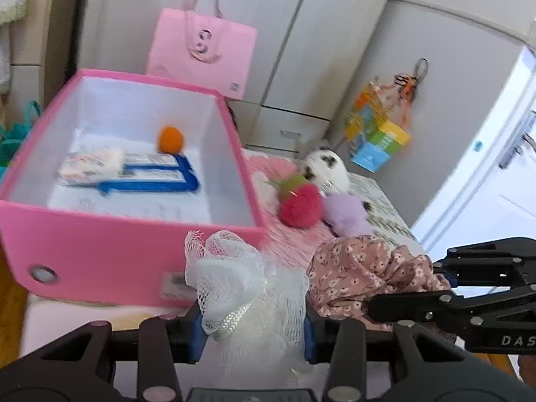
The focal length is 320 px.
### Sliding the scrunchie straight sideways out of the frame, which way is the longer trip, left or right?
Left

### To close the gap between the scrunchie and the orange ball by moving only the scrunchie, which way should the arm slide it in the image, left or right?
Left

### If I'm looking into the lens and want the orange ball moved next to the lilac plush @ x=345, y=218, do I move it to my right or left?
Left

